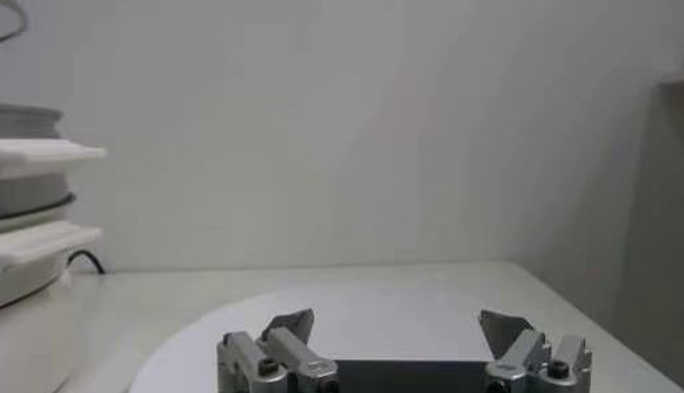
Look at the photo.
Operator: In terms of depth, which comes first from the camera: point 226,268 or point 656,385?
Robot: Closer: point 656,385
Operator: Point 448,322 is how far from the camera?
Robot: Roughly 16.9 in from the viewpoint.
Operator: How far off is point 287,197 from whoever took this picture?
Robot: About 26.3 in.
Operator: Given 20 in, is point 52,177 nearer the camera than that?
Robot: Yes.
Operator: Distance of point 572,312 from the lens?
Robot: About 18.0 in.
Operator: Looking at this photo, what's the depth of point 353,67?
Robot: Estimated at 25.0 in.
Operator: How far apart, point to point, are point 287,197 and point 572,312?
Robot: It comes to 16.2 in.
